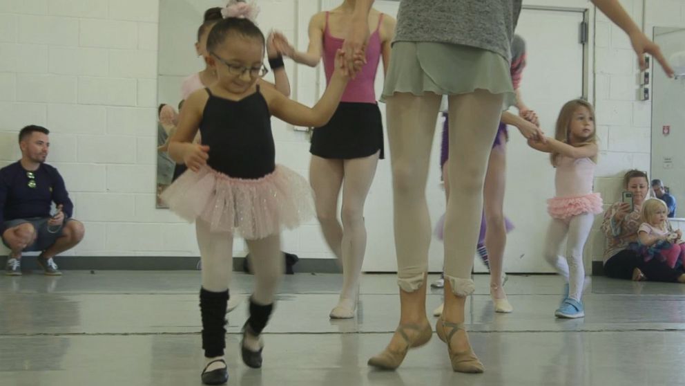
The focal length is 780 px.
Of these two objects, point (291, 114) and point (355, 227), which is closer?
point (291, 114)

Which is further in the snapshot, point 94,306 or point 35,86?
point 35,86

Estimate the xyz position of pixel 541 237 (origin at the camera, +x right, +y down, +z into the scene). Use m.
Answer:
(1.77, 0.40, 6.99)

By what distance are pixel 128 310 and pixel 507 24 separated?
7.25 feet

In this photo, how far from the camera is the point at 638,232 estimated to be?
6594 mm

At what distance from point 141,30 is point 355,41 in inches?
184

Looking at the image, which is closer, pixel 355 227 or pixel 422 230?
pixel 422 230

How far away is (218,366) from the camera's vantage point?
2049 mm

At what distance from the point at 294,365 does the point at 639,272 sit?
191 inches

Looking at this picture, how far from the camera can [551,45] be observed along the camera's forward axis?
23.0ft

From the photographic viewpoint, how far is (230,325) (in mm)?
3186

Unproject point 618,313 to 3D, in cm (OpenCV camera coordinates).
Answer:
(133, 58, 379)

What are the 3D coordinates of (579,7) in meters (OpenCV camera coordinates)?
(2.12, -1.66, 7.04)

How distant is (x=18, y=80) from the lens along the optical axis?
20.8 ft

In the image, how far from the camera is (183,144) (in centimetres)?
213

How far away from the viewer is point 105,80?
646 centimetres

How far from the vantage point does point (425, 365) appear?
2.33 metres

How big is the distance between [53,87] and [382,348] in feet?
15.4

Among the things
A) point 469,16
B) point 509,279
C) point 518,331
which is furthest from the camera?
point 509,279

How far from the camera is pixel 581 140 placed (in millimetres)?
3875

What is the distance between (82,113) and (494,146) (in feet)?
13.2

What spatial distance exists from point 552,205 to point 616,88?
12.5 ft

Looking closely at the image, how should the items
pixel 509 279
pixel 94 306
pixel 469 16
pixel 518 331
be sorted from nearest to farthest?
1. pixel 469 16
2. pixel 518 331
3. pixel 94 306
4. pixel 509 279
